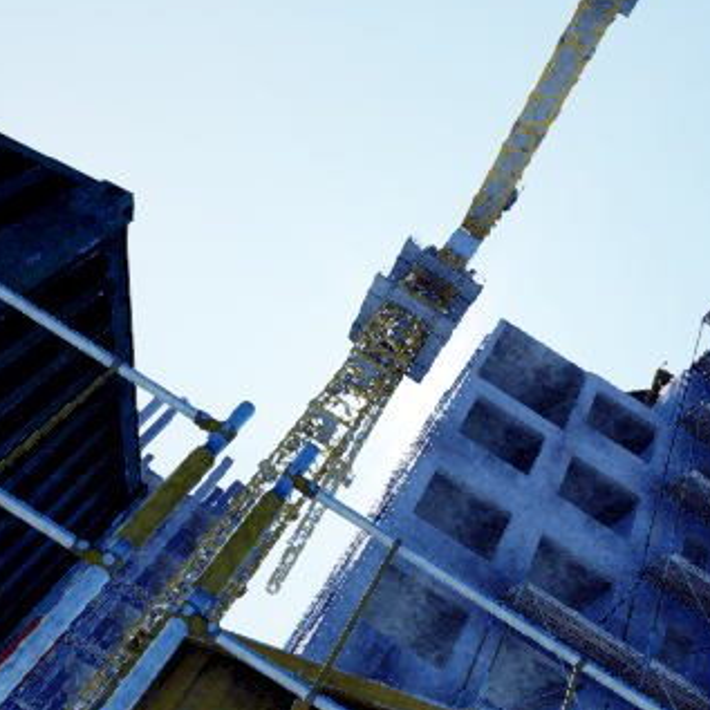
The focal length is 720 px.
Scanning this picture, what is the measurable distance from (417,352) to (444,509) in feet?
75.4

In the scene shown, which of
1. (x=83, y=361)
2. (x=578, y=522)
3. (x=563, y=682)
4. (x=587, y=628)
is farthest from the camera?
(x=578, y=522)

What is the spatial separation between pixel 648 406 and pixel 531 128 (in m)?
24.3

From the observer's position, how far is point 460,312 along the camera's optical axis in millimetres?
48221

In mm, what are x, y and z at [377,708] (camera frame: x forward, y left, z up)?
(3268, -113, -1742)

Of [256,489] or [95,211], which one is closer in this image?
[95,211]

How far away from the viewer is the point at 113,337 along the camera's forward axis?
4027 millimetres

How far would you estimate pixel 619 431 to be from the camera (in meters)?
29.2

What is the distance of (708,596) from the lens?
70.3 feet

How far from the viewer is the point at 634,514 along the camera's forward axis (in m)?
24.4

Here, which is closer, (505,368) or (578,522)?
(578,522)

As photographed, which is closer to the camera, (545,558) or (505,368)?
(545,558)

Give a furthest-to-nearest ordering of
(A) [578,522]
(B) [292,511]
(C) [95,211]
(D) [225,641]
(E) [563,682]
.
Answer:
(B) [292,511] → (A) [578,522] → (E) [563,682] → (C) [95,211] → (D) [225,641]

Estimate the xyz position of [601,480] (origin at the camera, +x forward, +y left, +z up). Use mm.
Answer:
(25875, -9198, -4785)

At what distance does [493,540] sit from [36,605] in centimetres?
2175

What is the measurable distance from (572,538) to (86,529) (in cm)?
2058

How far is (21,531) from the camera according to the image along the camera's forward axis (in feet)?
13.1

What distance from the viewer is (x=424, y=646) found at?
22.7 meters

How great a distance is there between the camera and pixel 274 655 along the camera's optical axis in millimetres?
3562

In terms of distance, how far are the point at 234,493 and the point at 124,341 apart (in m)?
54.5

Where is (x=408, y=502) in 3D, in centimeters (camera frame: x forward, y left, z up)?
(2141, -168, -463)

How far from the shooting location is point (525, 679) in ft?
69.6

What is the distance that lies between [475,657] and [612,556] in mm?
6942
